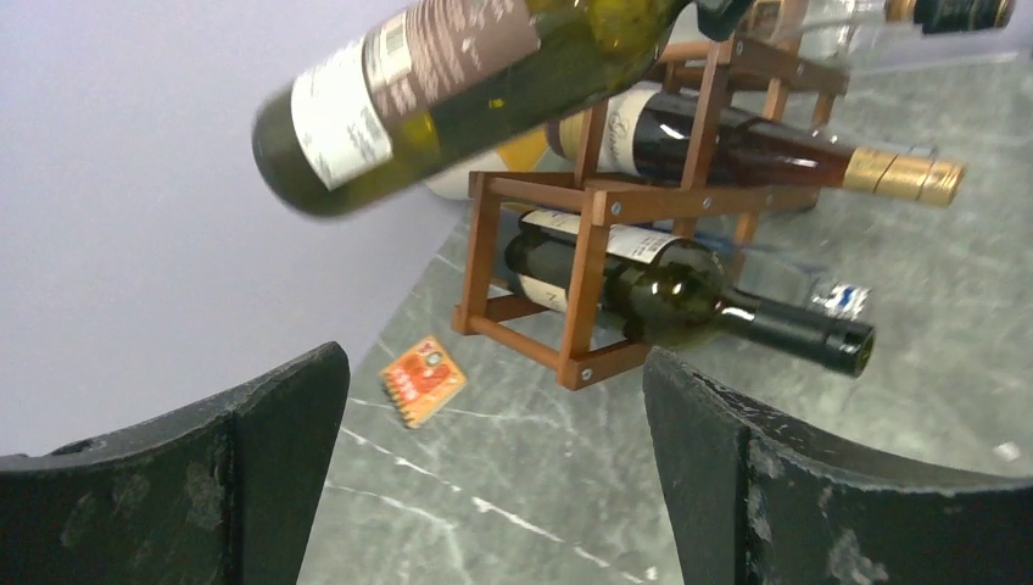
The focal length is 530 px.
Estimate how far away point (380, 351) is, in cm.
68.7
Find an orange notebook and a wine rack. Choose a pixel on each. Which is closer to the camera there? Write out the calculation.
Orange notebook: pixel (424, 378), depth ≈ 60.4 cm
Wine rack: pixel (747, 66), depth ≈ 36.3 cm
Comparison: 36.3 < 60.4
Closer to the camera: wine rack
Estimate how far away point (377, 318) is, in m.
0.71
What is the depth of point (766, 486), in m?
0.08
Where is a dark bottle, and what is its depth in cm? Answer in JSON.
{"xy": [769, 152], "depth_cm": 38.6}
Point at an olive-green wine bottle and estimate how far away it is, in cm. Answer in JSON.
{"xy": [472, 67], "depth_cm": 21.5}
